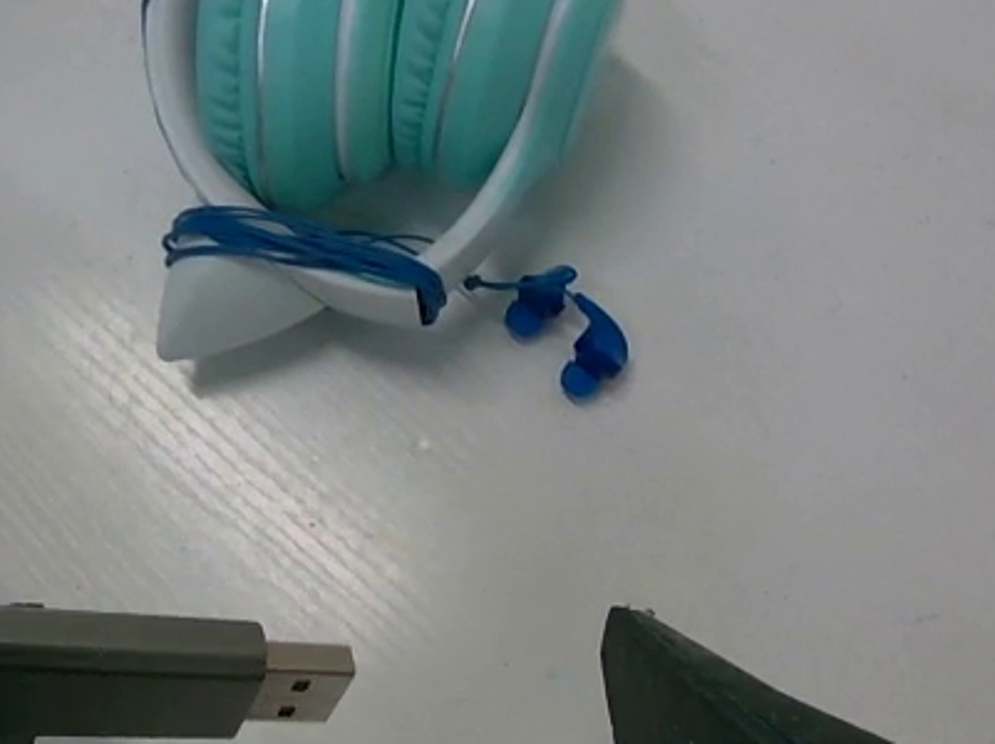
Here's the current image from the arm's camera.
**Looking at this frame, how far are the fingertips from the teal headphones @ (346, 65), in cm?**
17.3 cm

